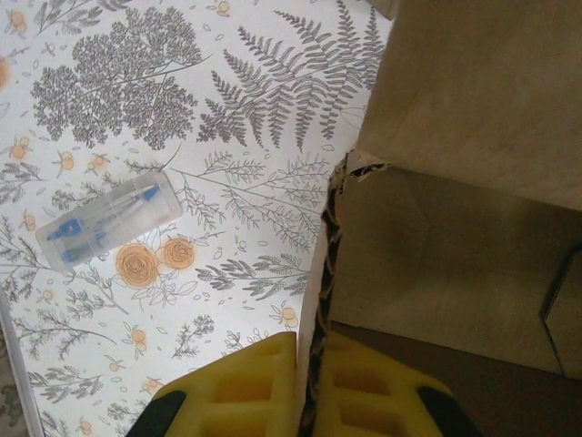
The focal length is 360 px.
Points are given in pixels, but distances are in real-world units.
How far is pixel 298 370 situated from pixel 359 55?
24.0 cm

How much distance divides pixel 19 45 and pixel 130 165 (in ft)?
0.445

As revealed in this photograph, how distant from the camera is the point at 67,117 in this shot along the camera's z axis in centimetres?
29.4

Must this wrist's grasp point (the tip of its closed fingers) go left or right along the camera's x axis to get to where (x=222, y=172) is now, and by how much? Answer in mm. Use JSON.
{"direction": "left", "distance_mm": 59}

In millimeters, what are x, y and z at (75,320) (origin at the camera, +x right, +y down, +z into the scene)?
(-201, 93, 323)

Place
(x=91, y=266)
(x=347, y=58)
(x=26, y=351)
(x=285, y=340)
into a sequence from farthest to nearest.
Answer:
(x=26, y=351), (x=91, y=266), (x=347, y=58), (x=285, y=340)

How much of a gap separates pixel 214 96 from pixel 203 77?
0.055 feet

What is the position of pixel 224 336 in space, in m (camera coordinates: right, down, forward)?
(-0.060, 0.100, 0.303)

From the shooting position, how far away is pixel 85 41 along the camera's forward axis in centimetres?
28.2

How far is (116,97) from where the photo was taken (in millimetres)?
285

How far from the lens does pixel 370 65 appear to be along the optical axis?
252 mm

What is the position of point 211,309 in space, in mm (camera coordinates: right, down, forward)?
(-70, 77, 301)

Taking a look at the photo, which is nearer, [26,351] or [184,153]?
[184,153]

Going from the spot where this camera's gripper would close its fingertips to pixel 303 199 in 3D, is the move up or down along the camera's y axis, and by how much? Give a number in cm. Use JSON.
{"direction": "up", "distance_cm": 4.9}

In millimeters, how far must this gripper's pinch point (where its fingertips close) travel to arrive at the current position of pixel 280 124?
205

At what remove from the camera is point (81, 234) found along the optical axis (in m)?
0.292

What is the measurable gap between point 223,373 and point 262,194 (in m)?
0.214

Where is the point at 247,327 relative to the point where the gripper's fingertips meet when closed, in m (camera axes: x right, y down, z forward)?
(-0.041, 0.057, 0.204)

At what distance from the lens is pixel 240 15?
0.856 feet

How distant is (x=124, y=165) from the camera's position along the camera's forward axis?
0.293 meters

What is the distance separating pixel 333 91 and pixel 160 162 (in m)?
0.148

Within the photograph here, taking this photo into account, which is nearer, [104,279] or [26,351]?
[104,279]

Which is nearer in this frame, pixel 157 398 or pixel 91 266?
pixel 157 398

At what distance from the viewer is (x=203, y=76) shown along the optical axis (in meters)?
0.272

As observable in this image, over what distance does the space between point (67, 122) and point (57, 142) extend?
0.79 inches

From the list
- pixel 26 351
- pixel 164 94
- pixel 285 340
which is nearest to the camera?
pixel 285 340

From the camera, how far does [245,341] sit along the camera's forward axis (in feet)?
0.985
